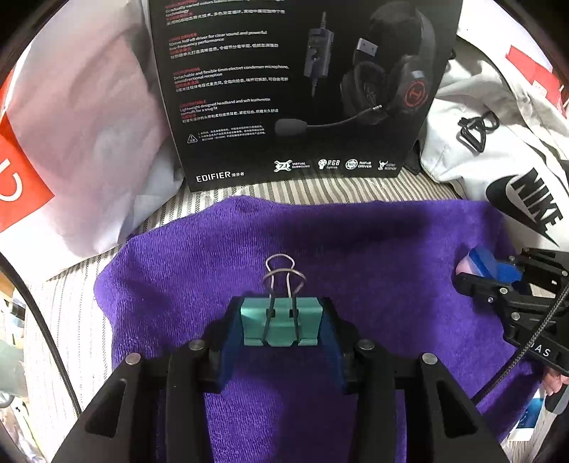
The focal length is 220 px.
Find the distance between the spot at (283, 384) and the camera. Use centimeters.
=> Approximately 10.3cm.
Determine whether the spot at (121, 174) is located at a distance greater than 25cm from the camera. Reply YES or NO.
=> NO
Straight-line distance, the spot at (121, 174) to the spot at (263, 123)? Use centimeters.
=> Roughly 10.1cm in a straight line.
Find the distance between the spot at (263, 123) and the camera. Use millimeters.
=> 132mm from the camera.
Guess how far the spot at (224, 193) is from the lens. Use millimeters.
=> It's about 174mm away.
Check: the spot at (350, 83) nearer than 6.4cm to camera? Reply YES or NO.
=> NO
